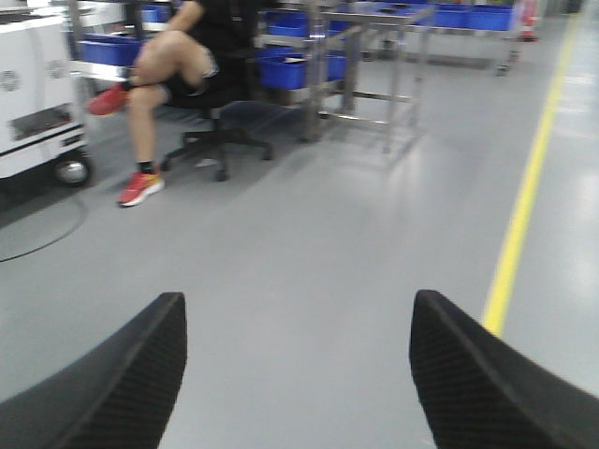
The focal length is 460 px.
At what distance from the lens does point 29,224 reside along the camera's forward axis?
2.08 meters

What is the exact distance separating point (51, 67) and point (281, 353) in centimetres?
161.0

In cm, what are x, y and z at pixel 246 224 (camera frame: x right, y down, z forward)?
(-24.0, 6.8, 214.4)

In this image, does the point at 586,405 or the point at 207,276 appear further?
the point at 207,276

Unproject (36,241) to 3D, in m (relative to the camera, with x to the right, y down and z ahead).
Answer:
(-1.096, 0.136, 1.959)

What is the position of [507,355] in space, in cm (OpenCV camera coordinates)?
(4.0, 2.8, 8.8)

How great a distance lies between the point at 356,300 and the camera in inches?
64.96

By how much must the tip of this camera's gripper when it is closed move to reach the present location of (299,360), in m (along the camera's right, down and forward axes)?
(0.002, 0.434, 1.299)

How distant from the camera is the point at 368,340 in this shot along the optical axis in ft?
4.89

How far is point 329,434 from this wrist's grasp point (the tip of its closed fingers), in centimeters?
122.4

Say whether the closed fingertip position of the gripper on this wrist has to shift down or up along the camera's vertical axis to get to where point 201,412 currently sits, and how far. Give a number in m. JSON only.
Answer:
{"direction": "down", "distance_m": 0.525}

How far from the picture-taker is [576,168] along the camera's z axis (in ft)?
8.49

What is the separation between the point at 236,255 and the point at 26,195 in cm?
113.6

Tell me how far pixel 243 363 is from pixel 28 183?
1.53m

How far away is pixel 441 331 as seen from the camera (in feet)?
0.32

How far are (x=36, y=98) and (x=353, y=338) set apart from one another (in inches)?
65.95

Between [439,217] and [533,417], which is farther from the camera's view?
[439,217]

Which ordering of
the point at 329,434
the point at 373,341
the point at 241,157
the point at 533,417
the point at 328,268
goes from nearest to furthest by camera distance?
the point at 533,417
the point at 329,434
the point at 373,341
the point at 328,268
the point at 241,157

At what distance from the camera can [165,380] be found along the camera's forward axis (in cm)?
10.2

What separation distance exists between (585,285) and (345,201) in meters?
1.05

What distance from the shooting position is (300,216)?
2.19 meters

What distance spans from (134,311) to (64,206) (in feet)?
3.88

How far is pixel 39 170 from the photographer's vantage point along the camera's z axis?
2240 millimetres

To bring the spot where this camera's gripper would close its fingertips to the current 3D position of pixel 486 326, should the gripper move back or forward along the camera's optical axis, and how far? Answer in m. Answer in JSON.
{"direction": "forward", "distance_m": 1.066}

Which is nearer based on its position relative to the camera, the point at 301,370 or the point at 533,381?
the point at 533,381

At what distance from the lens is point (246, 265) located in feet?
6.10

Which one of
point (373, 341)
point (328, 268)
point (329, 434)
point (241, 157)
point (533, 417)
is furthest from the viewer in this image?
point (241, 157)
